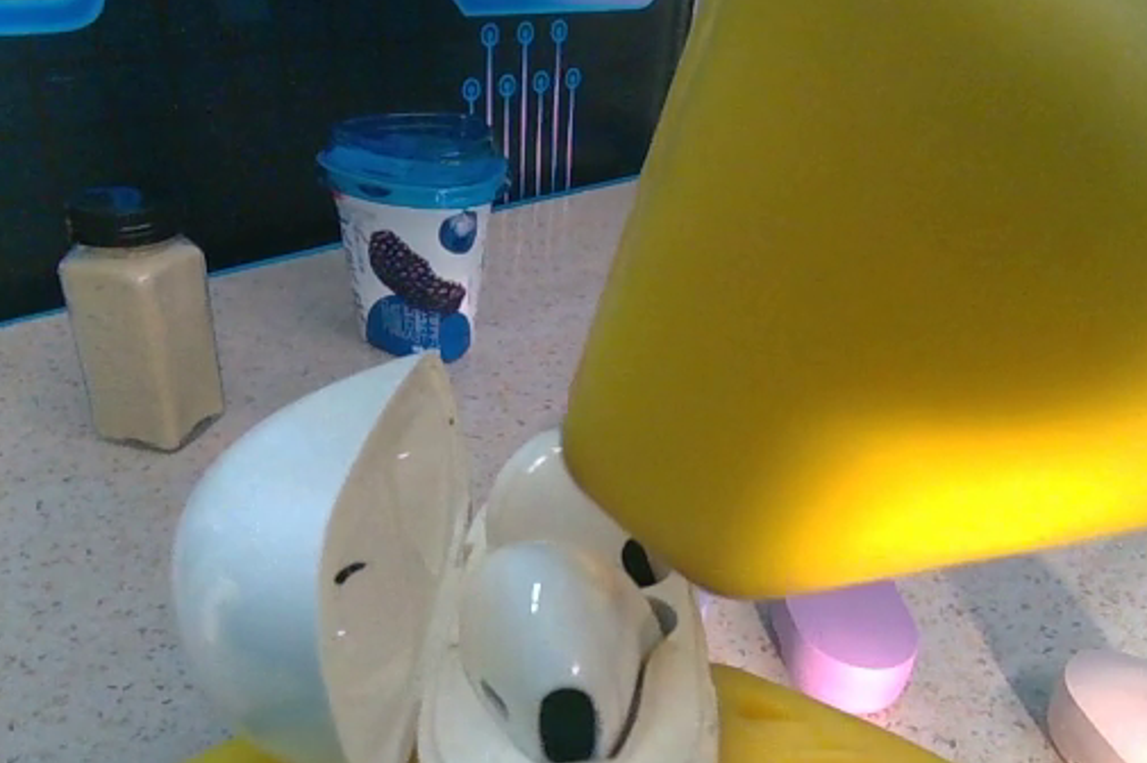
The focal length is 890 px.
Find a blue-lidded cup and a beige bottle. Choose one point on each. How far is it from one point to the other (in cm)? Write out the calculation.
Blue-lidded cup: pixel (414, 180), depth ≈ 41.4 cm
Beige bottle: pixel (137, 287), depth ≈ 34.0 cm
Offset in the image plane ≈ 11.1 cm
Depth offset = 41.4 - 34.0 = 7.4 cm
Total distance = sqrt(offset in the image plane^2 + depth offset^2) = sqrt(11.1^2 + 7.4^2) = 13.3 cm
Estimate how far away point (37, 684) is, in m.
0.268
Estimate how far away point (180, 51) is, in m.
0.525
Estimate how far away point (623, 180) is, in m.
0.835
